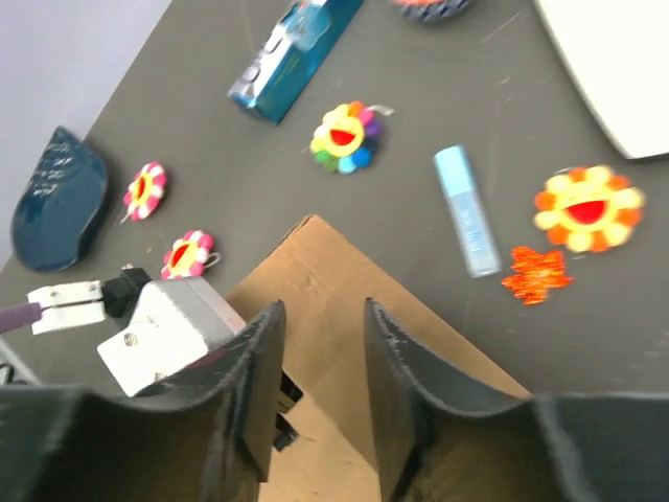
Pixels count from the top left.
The box near 305,36 on the left side of the tool?
1. No
2. Yes
2
If we only count the gripper's forward direction, how far is the box near 305,36 from the fingertips?
1. 962 mm
2. 384 mm
3. 608 mm
2
Q: lateral offset of the light blue marker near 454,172 from the end effector's fingertips.
1. 108 mm right
2. 108 mm left
1
Measured only along the gripper's pointing direction, how far away from the fingertips is the light blue marker?
1. 201 mm
2. 106 mm
1
